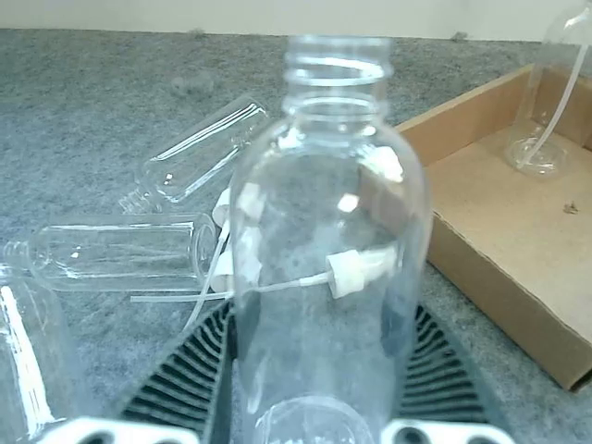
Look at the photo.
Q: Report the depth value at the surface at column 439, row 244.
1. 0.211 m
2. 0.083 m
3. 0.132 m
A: 1. 0.211 m
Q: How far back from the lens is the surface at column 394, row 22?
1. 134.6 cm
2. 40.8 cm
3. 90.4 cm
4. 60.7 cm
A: 2. 40.8 cm
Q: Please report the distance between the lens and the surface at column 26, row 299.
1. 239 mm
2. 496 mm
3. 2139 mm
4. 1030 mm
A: 1. 239 mm
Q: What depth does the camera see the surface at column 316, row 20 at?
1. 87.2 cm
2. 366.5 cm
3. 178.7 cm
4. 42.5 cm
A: 4. 42.5 cm
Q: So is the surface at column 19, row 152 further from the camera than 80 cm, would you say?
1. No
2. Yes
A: 1. No
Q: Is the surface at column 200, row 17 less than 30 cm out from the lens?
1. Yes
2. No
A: 2. No
